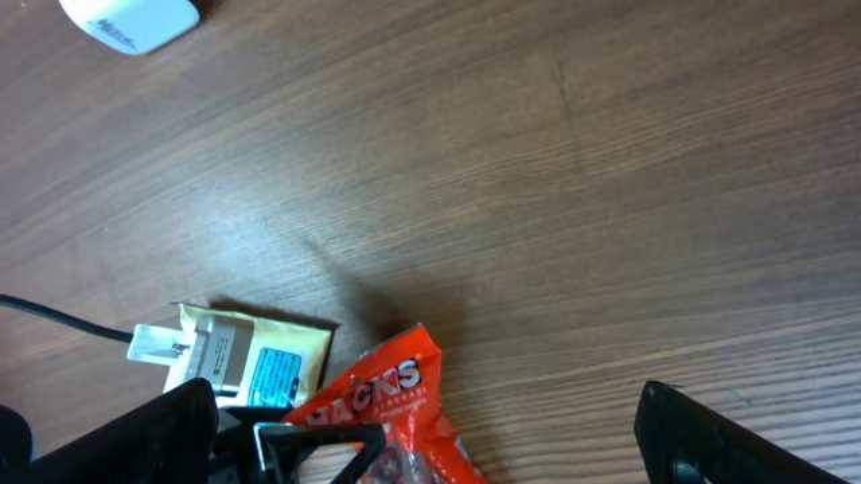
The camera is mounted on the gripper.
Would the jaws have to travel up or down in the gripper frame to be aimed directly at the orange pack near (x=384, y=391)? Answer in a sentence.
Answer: To aim directly at the orange pack near (x=384, y=391), the end effector must shift, in its own frame, down.
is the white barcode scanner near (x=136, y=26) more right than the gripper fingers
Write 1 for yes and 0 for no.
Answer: 0
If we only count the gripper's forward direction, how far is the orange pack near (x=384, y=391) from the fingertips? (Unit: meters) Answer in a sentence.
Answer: The remaining forward travel before the fingers are even with the orange pack near (x=384, y=391) is 0.152 meters.
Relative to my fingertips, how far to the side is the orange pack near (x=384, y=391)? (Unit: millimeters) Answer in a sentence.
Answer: Measured left/right from the fingertips, the orange pack near (x=384, y=391) sits 29 millimeters left.
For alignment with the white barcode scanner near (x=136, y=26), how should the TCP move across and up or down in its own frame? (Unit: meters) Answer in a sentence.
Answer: The sideways and vertical offset from the gripper's axis to the white barcode scanner near (x=136, y=26) is 0.245 meters left and 0.085 meters up.
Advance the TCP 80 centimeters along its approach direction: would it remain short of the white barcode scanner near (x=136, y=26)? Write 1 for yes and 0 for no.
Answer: 0
